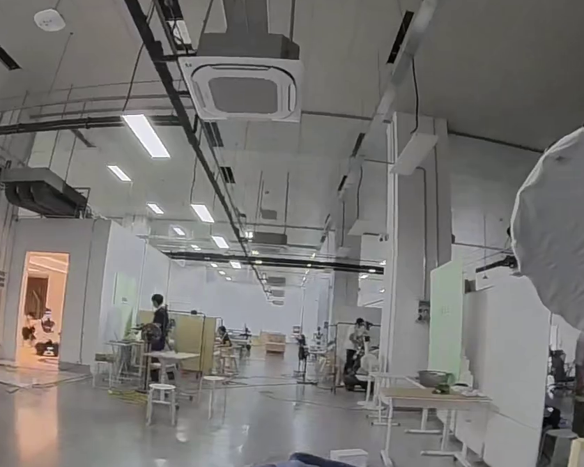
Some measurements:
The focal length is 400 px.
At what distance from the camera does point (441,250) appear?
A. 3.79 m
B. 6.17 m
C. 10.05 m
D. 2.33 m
B.
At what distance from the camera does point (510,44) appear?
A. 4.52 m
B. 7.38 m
A.
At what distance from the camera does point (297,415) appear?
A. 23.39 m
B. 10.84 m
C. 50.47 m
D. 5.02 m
D.
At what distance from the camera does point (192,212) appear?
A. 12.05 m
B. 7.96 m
B.
